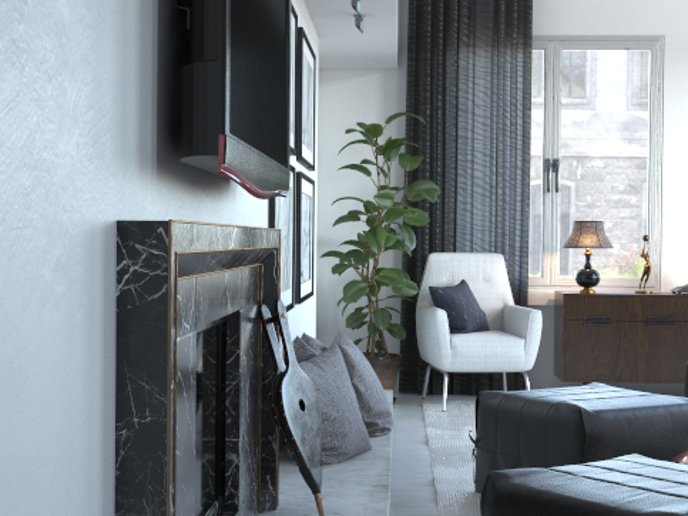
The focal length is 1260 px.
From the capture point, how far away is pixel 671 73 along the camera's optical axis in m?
7.33

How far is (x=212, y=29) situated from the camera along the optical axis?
206 cm

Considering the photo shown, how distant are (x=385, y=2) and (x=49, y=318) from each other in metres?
4.04

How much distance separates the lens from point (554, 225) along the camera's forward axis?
7357 millimetres

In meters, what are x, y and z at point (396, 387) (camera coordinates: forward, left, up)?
(7.42, -0.31, -0.76)

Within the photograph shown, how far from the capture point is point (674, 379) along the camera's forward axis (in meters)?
6.86

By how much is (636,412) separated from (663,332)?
2.90 m

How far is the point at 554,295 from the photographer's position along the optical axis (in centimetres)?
725

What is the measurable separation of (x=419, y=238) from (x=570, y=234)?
0.89m

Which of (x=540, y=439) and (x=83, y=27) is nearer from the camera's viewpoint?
(x=83, y=27)

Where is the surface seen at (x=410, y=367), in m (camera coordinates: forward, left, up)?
(7.31, -0.39, -0.63)

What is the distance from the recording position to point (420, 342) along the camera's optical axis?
6.96 metres

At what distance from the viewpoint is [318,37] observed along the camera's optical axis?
6.22 metres

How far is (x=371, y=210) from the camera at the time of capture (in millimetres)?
6596

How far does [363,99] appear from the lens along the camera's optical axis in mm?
7402

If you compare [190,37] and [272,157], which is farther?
[272,157]

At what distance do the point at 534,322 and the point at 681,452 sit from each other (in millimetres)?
2481

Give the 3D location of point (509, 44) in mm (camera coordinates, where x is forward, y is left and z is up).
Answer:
(7271, -949, 1224)

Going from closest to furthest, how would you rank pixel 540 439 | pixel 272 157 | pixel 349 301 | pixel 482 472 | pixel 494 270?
pixel 272 157 < pixel 540 439 < pixel 482 472 < pixel 349 301 < pixel 494 270

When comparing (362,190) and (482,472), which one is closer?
(482,472)

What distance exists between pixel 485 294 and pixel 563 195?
0.80m

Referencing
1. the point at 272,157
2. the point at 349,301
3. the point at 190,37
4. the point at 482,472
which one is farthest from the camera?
the point at 349,301

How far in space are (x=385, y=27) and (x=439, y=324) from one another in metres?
1.58
